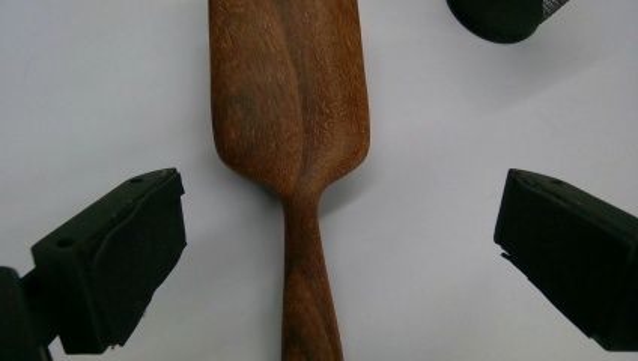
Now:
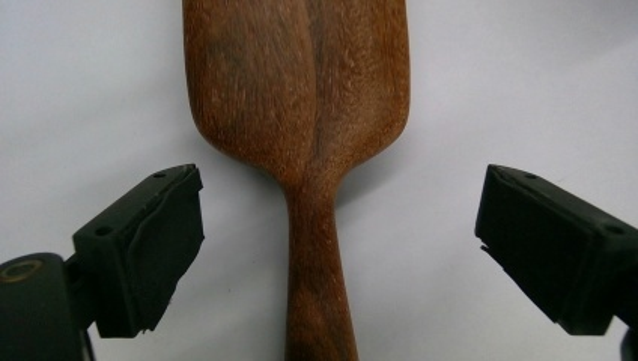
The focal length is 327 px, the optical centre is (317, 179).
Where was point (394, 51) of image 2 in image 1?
[357, 102]
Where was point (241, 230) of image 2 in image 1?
[247, 234]
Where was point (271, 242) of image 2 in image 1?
[270, 243]
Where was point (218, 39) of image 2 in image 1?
[236, 95]
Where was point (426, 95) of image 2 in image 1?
[386, 133]
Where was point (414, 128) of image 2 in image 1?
[376, 156]
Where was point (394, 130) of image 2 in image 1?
[359, 156]
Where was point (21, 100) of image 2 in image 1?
[85, 138]
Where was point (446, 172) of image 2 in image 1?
[403, 189]
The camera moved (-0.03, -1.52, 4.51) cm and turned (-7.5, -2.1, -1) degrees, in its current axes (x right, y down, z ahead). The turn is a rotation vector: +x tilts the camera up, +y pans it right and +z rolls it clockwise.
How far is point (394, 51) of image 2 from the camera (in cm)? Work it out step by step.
In image 1: (357, 102)
Lens distortion: small
With the camera's turn undone = (357, 102) rotated by (7.5, 2.1, 1) degrees = (373, 55)
Shift in x = 373 - 394 = -21 px
Pixels from centre = 373 - 317 = 56 px
Depth = (focal length × move right - pixels from centre × move ahead) / shift = (327 × (-0.03) - 56 × 4.51) / (-21) = (-9.81 - 252.56) / (-21) = -262.37 / (-21) = 12.5 cm
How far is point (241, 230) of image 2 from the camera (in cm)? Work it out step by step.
In image 1: (247, 234)
Lens distortion: small
With the camera's turn undone = (247, 234) rotated by (7.5, 2.1, 1) degrees = (260, 189)
Shift in y = 189 - 230 = -41 px
Pixels from centre = 189 - 179 = 10 px
Depth = (focal length × move down - pixels from centre × move ahead) / shift = (327 × (-1.52) - 10 × 4.51) / (-41) = (-497.04 - 45.1) / (-41) = -542.14 / (-41) = 13.2 cm
